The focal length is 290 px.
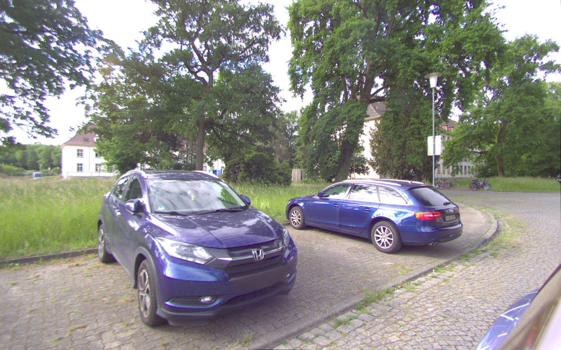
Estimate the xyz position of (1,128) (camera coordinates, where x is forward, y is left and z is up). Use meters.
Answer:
(22.00, 20.87, 3.13)

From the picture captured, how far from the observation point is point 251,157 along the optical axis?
29.9 meters

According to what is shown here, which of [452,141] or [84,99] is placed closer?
[84,99]

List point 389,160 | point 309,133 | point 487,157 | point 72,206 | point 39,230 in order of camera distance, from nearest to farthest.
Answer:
point 39,230 → point 72,206 → point 309,133 → point 389,160 → point 487,157

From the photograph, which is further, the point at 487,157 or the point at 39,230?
the point at 487,157

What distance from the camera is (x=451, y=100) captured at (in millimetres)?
27550

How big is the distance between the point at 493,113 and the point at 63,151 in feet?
321

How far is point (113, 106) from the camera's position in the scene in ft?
145

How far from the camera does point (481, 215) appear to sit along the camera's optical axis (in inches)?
421

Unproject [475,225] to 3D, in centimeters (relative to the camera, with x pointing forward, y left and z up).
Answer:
(854, -586, -153)

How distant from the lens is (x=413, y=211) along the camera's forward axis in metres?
5.56

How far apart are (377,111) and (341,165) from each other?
32.6m

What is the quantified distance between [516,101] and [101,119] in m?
61.0

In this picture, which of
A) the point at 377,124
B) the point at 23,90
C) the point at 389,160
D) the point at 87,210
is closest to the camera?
the point at 87,210

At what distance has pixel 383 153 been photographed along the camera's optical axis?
41.5 m

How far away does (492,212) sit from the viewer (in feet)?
37.2

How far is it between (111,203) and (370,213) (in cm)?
496

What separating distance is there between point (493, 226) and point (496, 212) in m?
4.25

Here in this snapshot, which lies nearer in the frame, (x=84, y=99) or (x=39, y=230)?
(x=39, y=230)

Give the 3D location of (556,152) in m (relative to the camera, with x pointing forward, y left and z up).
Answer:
(49.87, -48.08, 3.23)

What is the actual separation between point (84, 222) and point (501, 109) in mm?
58235

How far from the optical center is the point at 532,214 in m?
11.2

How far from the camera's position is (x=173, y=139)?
4544 centimetres
